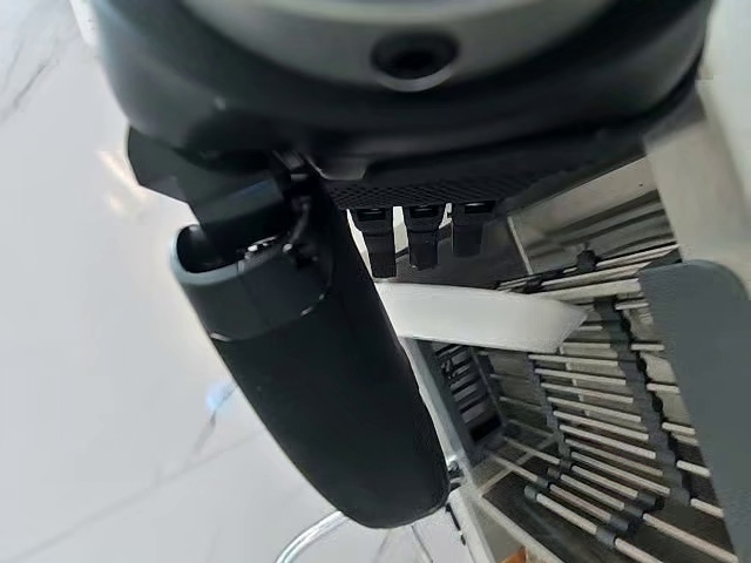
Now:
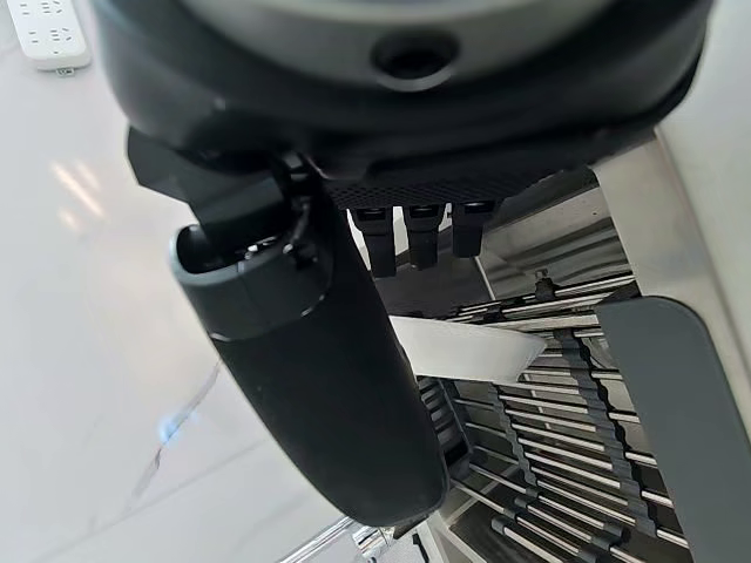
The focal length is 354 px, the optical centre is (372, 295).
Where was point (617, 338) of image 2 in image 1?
[659, 303]
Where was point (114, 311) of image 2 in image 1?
[165, 288]
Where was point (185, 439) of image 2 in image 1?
[235, 404]
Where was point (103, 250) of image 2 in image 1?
[151, 231]
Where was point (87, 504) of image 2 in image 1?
[153, 461]
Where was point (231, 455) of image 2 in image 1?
hidden
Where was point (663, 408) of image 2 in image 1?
[702, 369]
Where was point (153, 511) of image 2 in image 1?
[210, 468]
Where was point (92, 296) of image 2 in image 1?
[144, 274]
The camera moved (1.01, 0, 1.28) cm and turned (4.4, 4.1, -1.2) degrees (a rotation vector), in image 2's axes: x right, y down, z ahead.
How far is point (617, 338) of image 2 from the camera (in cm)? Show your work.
Match in image 1: (659, 303)
Lens distortion: small
With the camera's turn undone = (659, 303) rotated by (-4.4, -4.1, 1.2) degrees = (620, 335)
Shift in x = 620 - 617 = 3 px, too small to triangulate
Depth ≈ 14.5 cm
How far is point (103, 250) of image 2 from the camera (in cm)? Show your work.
Match in image 1: (151, 231)
Lens distortion: small
With the camera's turn undone = (151, 231) rotated by (-4.4, -4.1, 1.2) degrees = (118, 251)
Shift in x = 118 - 103 = 15 px
Pixels from centre = 118 - 372 = -254 px
Depth = (focal length · move right - pixels from centre · move ahead) / shift = (354 · 1.01 - (-254) · 1.28) / 15 = (357.54 - (-325.12)) / 15 = 682.66 / 15 = 45.5 cm
